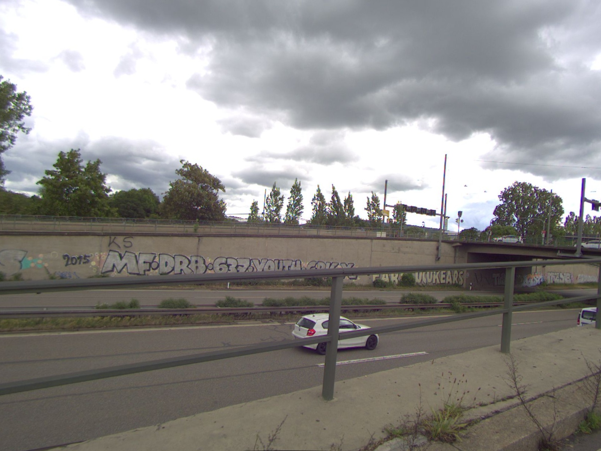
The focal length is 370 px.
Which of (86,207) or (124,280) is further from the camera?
(86,207)

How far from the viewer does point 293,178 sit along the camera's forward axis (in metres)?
52.9

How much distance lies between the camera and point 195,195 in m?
41.8

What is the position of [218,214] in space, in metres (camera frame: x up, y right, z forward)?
(1.27, -9.73, 43.70)

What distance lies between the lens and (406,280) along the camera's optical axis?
49.0 metres

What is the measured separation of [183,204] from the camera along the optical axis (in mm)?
41823

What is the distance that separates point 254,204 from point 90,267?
23838 mm

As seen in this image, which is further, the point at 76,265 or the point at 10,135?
the point at 10,135

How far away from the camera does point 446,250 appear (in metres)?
55.0

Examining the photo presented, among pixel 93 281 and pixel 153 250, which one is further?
pixel 153 250

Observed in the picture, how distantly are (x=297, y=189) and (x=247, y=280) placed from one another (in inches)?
771

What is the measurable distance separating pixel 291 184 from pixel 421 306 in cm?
2848

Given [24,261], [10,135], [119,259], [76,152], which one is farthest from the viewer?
[10,135]

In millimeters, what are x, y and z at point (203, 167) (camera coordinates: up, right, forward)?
(6620, -11568, 43857)

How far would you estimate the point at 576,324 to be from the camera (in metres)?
22.7

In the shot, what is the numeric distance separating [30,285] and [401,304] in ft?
86.9

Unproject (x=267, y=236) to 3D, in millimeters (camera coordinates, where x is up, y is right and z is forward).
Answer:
(-1151, -3449, 38051)

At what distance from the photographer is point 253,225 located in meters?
44.3

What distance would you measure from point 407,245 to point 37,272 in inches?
1620

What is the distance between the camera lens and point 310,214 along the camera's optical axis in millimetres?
68855

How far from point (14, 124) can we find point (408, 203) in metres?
64.8

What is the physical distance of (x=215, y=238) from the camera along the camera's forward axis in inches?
1375

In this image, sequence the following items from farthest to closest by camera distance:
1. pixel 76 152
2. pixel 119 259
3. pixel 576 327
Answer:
pixel 76 152
pixel 119 259
pixel 576 327
